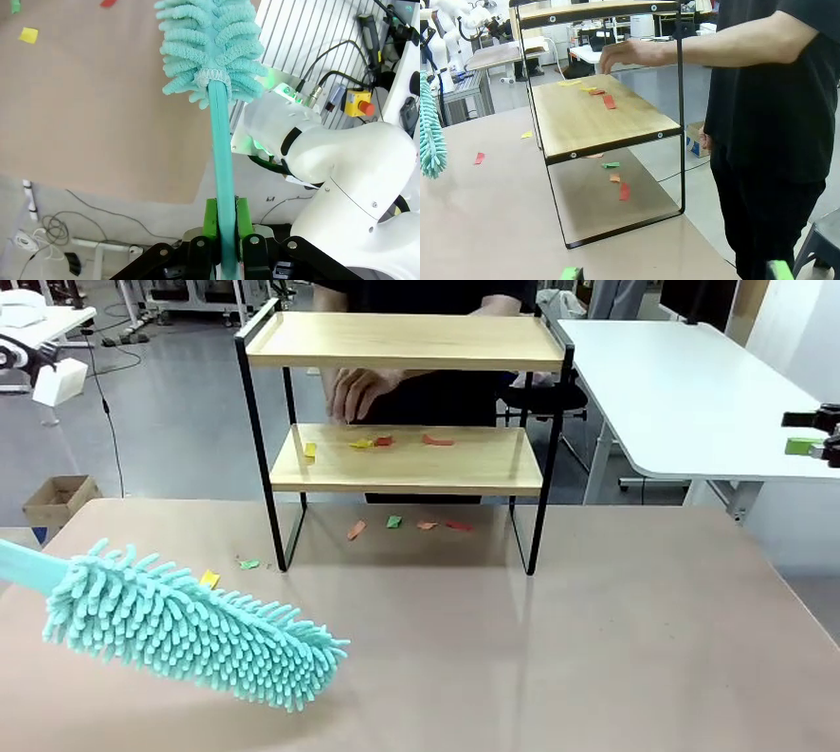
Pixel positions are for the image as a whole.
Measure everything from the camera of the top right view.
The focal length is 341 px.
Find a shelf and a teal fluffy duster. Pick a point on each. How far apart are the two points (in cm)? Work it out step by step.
Shelf: at (602, 122), depth: about 53.6 cm
Teal fluffy duster: at (425, 127), depth: about 64.5 cm
Gap across the image: about 43.9 cm
Depth gap = 64.5 - 53.6 = 10.9 cm
Straight-line distance = sqrt(gap across the image^2 + depth gap^2) = sqrt(43.9^2 + 10.9^2) = 45.2 cm
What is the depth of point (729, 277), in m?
0.45
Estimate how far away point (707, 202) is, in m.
2.02
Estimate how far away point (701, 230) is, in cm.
180.1
